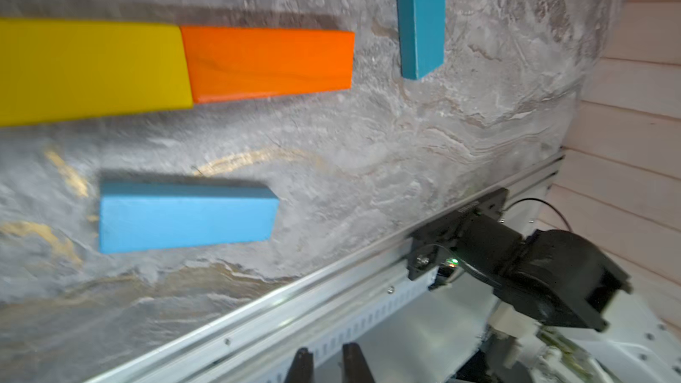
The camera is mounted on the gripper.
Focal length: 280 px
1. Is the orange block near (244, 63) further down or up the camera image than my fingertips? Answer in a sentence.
In the camera image, the orange block near (244, 63) appears further up.
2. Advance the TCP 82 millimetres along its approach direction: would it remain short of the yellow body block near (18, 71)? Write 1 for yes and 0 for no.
0
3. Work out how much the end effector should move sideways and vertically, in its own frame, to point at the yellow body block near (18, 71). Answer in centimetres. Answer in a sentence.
Aligning the claw with the yellow body block near (18, 71) in the gripper frame takes 10.0 centimetres left and 8.0 centimetres up.
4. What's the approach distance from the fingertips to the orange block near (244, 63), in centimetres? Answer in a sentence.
In the gripper's forward direction, the gap from the tips to the orange block near (244, 63) measures 7.9 centimetres.
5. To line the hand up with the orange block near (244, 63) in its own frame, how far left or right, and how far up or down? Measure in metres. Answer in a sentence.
The sideways and vertical offset from the gripper's axis to the orange block near (244, 63) is 0.038 metres left and 0.080 metres up.
